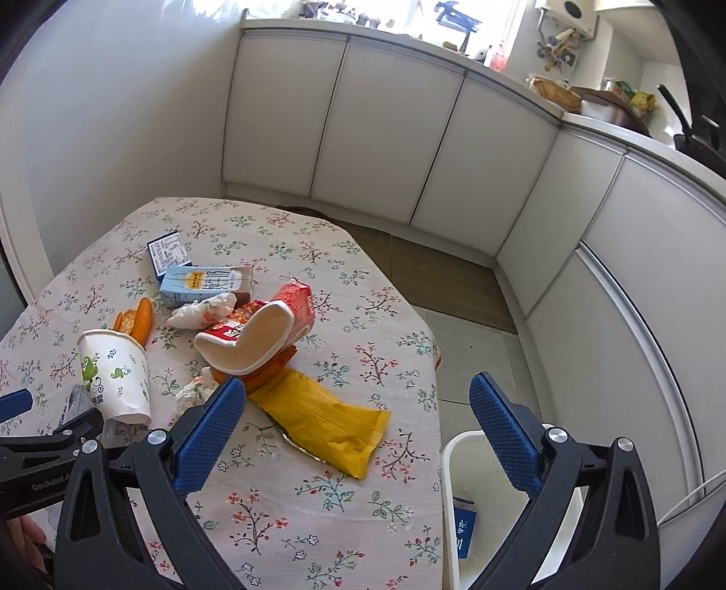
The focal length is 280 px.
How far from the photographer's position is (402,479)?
0.731 ft

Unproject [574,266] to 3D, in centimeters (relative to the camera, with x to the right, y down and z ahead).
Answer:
(59.9, -9.2, 59.7)

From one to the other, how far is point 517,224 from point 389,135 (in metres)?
0.593

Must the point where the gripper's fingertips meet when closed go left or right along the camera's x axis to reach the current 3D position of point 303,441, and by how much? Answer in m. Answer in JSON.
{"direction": "left", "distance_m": 0.049}

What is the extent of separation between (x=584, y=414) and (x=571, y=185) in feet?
2.183

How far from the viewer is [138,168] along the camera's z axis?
1.669 feet

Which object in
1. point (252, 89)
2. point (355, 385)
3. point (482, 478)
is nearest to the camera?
point (355, 385)

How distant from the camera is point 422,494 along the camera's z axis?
0.213m

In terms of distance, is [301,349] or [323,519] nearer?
[323,519]

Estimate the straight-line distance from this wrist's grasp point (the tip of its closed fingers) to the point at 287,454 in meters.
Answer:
0.152

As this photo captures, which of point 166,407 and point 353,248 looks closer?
point 166,407

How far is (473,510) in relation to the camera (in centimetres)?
37.8

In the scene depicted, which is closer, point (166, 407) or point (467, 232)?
point (166, 407)

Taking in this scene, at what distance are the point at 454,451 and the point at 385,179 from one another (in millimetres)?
904

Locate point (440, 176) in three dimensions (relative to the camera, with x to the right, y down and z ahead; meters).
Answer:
(0.300, -0.443, 0.906)

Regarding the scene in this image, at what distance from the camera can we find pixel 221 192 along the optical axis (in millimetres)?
1038

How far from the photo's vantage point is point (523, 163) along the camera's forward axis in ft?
2.646

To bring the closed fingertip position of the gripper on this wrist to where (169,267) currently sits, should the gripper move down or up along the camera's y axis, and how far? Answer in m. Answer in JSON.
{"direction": "up", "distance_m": 0.079}

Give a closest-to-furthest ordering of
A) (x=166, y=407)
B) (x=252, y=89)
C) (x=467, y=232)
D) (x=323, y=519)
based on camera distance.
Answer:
(x=323, y=519) < (x=166, y=407) < (x=252, y=89) < (x=467, y=232)

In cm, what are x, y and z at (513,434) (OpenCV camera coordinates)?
(4.9, 4.3, 7.1)

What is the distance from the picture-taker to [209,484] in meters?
0.176

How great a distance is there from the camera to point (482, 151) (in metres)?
0.815

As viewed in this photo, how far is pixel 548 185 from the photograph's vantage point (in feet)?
2.489

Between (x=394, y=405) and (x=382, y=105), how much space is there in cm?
90.0

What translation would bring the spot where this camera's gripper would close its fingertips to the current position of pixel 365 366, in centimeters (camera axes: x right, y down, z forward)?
(0.8, 4.0, 18.6)

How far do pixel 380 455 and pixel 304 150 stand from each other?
97.9cm

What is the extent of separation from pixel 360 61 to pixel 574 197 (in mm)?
799
